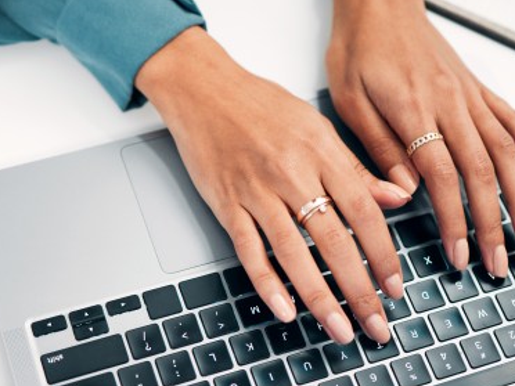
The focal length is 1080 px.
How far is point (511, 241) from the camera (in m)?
0.58
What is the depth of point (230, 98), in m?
0.59
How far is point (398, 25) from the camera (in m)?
0.62
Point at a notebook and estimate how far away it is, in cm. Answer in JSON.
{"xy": [252, 383], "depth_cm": 52.7}
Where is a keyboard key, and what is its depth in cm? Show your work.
Pixel: (83, 359)
Opposite edges: (44, 370), (125, 347)
Size in the image = √((125 - 44)² + (370 - 347)²) = 84 px
Physical size ≈ 4.1 cm
Distance = focal length × physical size / size in the image = 1080 × 4.1 / 84 = 52.7 cm
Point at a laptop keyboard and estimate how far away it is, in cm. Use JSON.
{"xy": [288, 374], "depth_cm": 53.1}
